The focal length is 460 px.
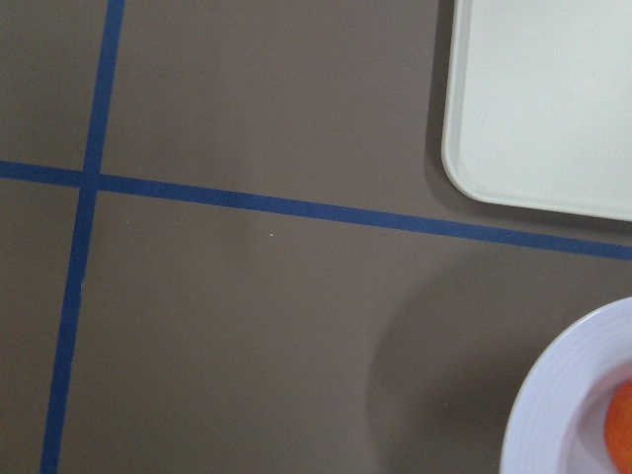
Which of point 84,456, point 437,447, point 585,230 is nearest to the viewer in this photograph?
point 84,456

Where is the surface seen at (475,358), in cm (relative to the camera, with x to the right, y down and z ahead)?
(10.4, 7.8, 30.1)

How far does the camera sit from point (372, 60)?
0.991 ft

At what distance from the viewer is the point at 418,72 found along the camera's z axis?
1.002 ft

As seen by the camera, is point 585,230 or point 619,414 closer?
point 619,414

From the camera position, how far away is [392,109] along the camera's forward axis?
0.302m

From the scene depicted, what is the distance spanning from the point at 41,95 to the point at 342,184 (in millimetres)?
190

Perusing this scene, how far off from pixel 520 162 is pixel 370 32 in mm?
133

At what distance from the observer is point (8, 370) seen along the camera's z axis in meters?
0.266

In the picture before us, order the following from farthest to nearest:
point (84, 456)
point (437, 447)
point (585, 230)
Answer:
1. point (585, 230)
2. point (437, 447)
3. point (84, 456)

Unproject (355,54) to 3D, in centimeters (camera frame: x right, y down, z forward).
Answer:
(2.6, -12.1, 30.1)

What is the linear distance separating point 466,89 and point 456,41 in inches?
1.22

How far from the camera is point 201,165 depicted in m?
0.286

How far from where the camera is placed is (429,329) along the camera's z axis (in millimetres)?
299

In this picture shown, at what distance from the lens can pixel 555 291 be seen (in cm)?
31.1

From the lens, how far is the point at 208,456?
27.8cm

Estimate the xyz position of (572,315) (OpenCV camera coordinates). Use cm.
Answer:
(17.4, 5.2, 31.2)

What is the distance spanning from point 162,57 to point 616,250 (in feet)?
1.080

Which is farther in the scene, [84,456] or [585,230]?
[585,230]

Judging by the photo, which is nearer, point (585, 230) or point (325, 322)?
point (325, 322)

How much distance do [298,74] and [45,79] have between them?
0.153 m

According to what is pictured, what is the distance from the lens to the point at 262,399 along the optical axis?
28.3 centimetres
